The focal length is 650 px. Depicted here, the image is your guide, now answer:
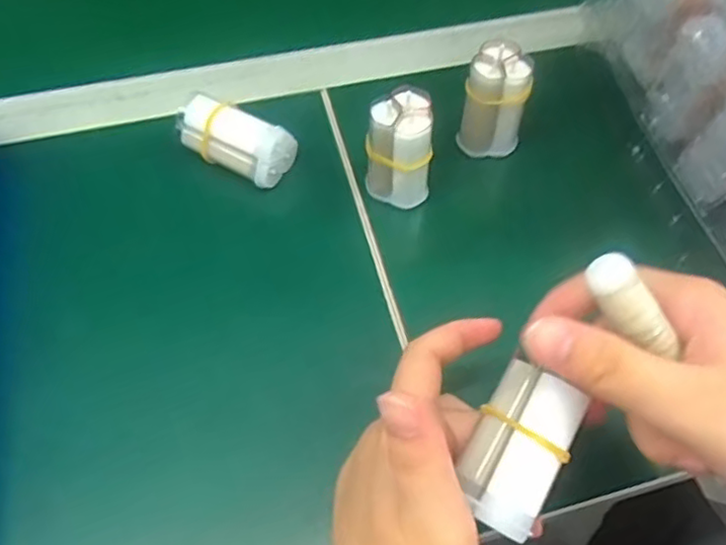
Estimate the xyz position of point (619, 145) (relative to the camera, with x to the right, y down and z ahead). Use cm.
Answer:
(16.6, -8.3, 41.5)

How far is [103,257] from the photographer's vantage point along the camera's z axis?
356 mm

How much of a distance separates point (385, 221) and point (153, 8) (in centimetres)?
60.0

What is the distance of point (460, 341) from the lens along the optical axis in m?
0.287

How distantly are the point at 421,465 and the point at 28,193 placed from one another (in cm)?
27.6

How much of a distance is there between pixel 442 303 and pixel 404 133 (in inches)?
4.66

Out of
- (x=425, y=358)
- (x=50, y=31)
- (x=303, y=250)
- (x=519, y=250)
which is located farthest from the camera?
(x=50, y=31)

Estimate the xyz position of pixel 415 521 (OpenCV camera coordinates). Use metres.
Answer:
(0.018, 0.084, 0.219)

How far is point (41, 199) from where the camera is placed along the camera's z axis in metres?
0.367

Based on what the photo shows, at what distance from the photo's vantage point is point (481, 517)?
0.232 meters

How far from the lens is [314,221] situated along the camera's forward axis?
1.269 ft

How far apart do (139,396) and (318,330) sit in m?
0.094

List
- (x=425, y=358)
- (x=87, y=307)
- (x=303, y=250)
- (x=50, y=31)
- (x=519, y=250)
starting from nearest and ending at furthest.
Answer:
(x=425, y=358), (x=87, y=307), (x=303, y=250), (x=519, y=250), (x=50, y=31)

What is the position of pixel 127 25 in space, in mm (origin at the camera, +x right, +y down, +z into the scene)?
(-303, -317, 855)

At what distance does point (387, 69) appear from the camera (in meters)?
0.445

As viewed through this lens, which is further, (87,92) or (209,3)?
(209,3)

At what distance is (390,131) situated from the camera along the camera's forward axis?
0.341m

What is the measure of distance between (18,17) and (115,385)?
68.7 cm

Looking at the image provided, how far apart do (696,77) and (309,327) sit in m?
0.246

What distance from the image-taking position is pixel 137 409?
1.050ft

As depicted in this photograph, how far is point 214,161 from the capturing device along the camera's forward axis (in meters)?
0.393

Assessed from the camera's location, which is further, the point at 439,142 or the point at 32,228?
the point at 439,142

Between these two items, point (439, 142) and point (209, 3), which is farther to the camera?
point (209, 3)
